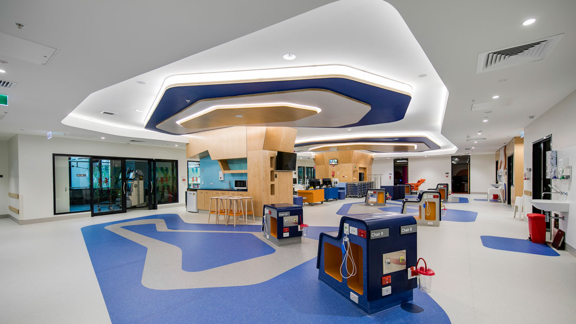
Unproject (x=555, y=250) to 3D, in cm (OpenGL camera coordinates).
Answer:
(553, -183, -529)

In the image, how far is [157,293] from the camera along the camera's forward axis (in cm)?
352

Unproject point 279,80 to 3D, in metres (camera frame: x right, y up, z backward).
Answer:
(-0.16, 1.50, -4.73)

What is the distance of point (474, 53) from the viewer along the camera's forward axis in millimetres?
3312

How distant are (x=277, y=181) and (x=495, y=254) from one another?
21.0ft

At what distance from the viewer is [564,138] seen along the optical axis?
530 centimetres

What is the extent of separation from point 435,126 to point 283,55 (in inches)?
335

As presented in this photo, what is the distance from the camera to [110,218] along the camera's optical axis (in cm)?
999

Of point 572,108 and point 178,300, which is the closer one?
point 178,300

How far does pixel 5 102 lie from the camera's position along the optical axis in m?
4.58

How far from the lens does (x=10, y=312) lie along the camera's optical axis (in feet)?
10.3

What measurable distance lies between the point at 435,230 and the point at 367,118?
3.76 meters

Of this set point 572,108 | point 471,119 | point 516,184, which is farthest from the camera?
point 516,184

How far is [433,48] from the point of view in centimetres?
318

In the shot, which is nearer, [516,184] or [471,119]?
[471,119]

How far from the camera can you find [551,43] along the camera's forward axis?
310cm

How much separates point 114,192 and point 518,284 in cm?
1350

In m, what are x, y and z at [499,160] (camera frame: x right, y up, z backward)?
(14.56, 0.08, -17.69)

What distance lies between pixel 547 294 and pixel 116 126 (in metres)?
11.6

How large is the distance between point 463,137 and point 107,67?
488 inches

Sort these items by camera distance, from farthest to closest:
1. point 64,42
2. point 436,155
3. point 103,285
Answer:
point 436,155 > point 103,285 > point 64,42

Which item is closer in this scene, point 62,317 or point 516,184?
point 62,317

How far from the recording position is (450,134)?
10.3 metres
